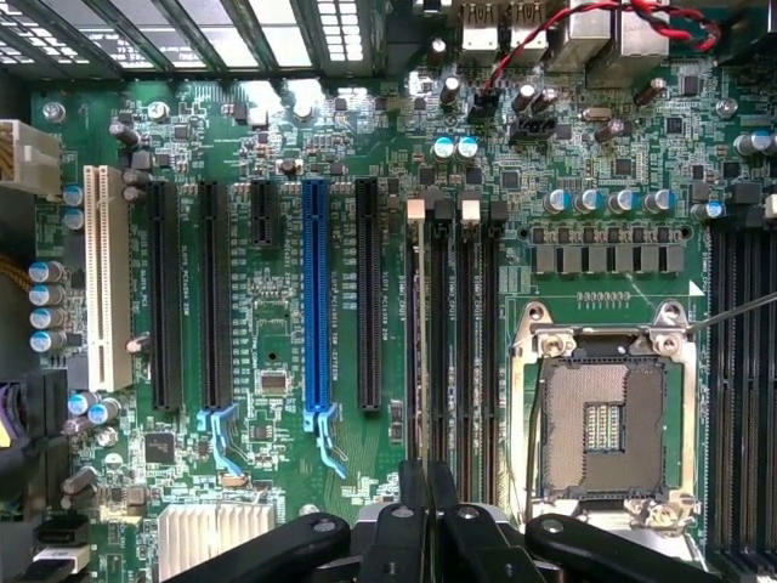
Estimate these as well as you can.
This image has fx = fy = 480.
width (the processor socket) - 49 millimeters
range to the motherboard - 192 millimeters
